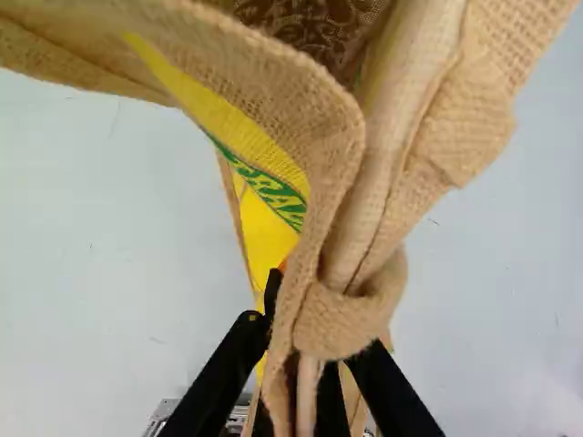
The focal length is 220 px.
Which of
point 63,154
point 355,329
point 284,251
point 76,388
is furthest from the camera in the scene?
point 76,388

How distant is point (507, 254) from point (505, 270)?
0.05 metres

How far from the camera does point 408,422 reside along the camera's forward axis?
79mm

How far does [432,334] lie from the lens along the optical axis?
23.94 inches

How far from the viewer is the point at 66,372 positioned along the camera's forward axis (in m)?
0.59

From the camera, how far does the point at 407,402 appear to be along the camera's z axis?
0.09m

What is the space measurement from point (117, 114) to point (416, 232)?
2.616 ft

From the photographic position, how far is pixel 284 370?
98 millimetres

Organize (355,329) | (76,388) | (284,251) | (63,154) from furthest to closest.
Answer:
(76,388) → (63,154) → (284,251) → (355,329)

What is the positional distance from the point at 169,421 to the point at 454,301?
0.72 meters

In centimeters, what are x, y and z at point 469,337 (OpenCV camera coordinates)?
(48.5, 31.2, 61.3)

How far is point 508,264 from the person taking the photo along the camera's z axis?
58.8cm

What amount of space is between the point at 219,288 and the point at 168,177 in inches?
12.14

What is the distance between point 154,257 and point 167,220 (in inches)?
4.04

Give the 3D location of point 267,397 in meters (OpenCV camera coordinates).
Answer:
(-0.013, 0.068, 0.086)

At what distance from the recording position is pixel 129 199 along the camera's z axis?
0.54 metres

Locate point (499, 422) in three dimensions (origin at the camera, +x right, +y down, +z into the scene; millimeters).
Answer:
(634, 619, 654)

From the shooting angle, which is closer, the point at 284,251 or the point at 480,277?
the point at 284,251

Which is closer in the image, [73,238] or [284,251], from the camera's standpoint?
[284,251]

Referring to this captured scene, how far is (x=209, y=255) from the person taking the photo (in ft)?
1.84

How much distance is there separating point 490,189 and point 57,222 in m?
1.12

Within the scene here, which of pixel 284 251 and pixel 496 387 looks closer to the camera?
pixel 284 251

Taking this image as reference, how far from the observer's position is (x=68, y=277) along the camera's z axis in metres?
0.56
